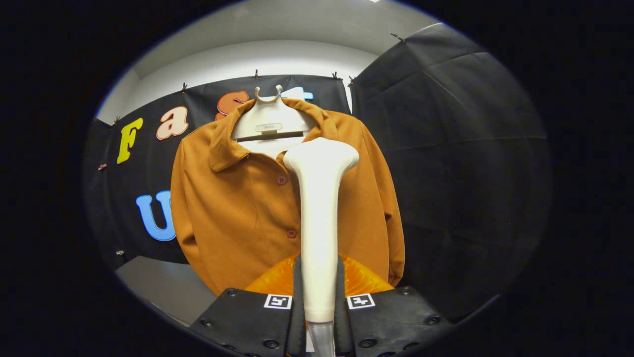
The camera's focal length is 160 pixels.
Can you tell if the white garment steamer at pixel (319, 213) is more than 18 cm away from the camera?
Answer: No.
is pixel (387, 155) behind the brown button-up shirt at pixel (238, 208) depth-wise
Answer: Yes.
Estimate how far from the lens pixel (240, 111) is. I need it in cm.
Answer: Approximately 26.6 cm.
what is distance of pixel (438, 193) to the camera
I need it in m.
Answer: Approximately 0.492 m.
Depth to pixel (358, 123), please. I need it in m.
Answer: Approximately 0.325 m.
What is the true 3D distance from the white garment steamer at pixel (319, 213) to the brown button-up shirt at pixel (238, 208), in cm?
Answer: Approximately 17.4 cm.
